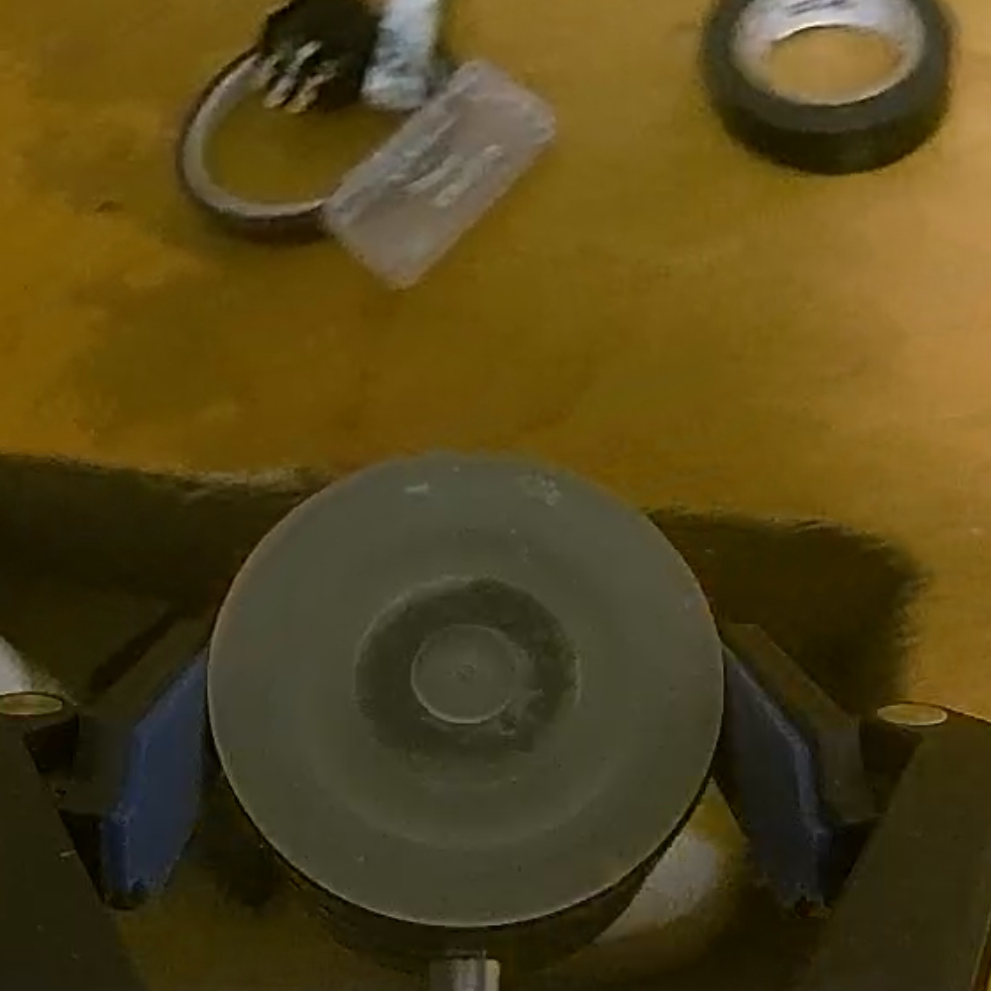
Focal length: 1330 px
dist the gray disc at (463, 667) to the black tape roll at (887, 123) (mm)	257
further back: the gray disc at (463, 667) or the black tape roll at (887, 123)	black tape roll
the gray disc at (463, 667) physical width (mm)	47
